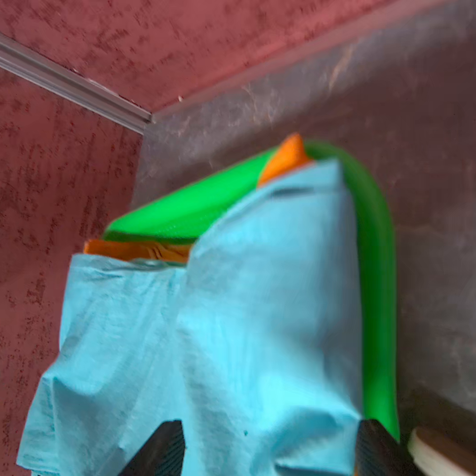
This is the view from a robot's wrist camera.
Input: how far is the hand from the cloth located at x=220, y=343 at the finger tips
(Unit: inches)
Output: 2.8 in
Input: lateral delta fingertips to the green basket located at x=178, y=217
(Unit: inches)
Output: left 3.2 in
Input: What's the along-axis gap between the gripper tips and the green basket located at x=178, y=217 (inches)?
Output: 8.1 in
